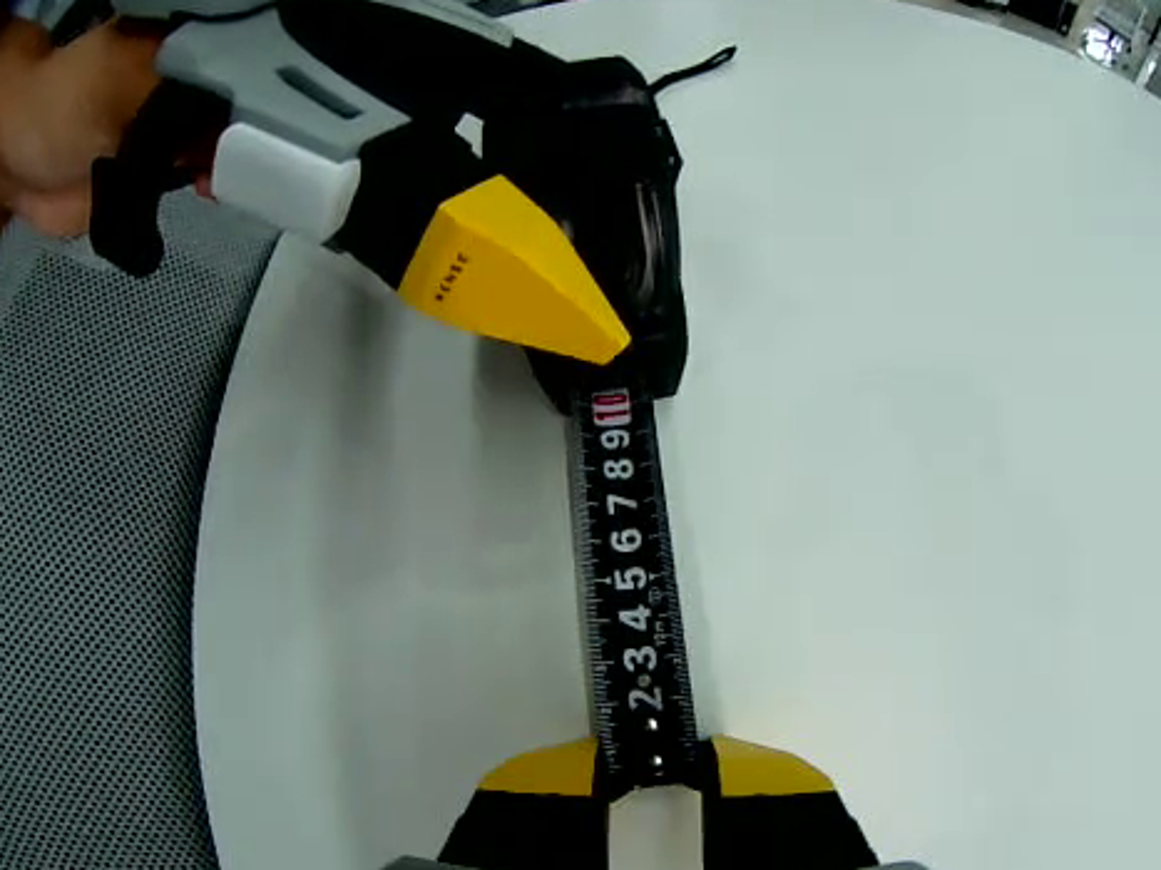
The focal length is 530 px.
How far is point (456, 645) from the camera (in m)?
0.137
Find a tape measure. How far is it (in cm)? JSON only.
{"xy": [645, 724], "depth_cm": 11.1}
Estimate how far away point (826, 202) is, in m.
0.186
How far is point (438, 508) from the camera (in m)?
0.151
